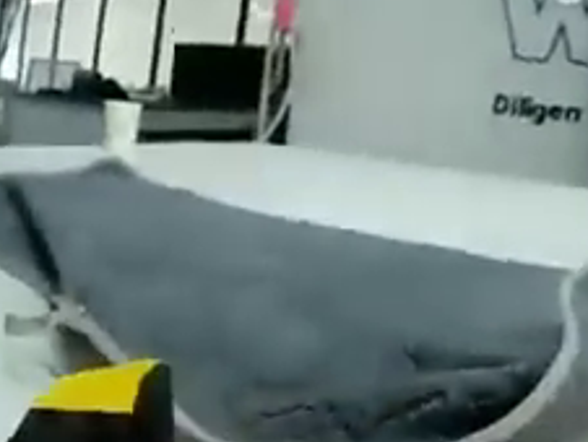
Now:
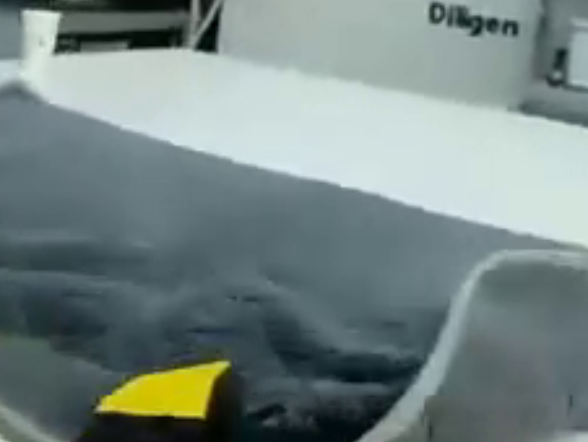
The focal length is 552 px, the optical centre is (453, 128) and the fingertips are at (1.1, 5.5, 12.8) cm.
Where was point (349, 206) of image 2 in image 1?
[437, 254]
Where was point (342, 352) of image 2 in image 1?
[469, 350]
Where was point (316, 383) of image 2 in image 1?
[463, 372]
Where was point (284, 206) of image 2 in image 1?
[378, 254]
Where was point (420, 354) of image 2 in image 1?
[545, 346]
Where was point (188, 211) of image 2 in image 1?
[293, 260]
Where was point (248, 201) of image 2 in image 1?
[348, 253]
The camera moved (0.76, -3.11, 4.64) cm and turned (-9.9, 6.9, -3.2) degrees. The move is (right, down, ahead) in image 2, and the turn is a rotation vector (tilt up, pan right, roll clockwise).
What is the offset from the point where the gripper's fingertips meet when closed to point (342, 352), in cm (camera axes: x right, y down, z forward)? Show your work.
Same point in image 1: (469, 350)
Lens distortion: noticeable, but triangulation still works here
With the camera's turn undone = (469, 350) rotated by (9.9, -6.9, 3.2) degrees = (394, 245)
Disparity in y = 245 - 352 = -107 px
Pixels from centre = 245 - 128 = 117 px
Depth = (focal length * move down - pixels from centre * move ahead) / disparity = (552 * (-3.11) - 117 * 4.64) / (-107) = (-1716.72 - 542.88) / (-107) = -2259.6 / (-107) = 21.1 cm
Right of the camera ~ -4.6 cm
Down from the camera ~ 9.2 cm
From the fingertips = (right, down, depth) - fingertips = (-4.6, 9.2, 21.1) - (1.1, 5.5, 12.8) = (-5.7, 3.7, 8.3) cm
If I closed now, would that point be between the fingertips? no
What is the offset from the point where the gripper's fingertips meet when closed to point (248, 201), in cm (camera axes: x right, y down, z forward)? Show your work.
Same point in image 1: (348, 253)
Lens distortion: noticeable, but triangulation still works here
With the camera's turn undone = (348, 253) rotated by (9.9, -6.9, 3.2) degrees = (276, 150)
Disparity in y = 150 - 201 = -51 px
Pixels from centre = 150 - 128 = 22 px
Depth = (focal length * move down - pixels from centre * move ahead) / disparity = (552 * (-3.11) - 22 * 4.64) / (-51) = (-1716.72 - 102.08) / (-51) = -1818.8 / (-51) = 35.7 cm
Right of the camera ~ -14.0 cm
Down from the camera ~ 5.0 cm
From the fingertips = (right, down, depth) - fingertips = (-14.0, 5.0, 35.7) - (1.1, 5.5, 12.8) = (-15.1, -0.5, 22.9) cm
If I closed now, would that point be between the fingertips? no
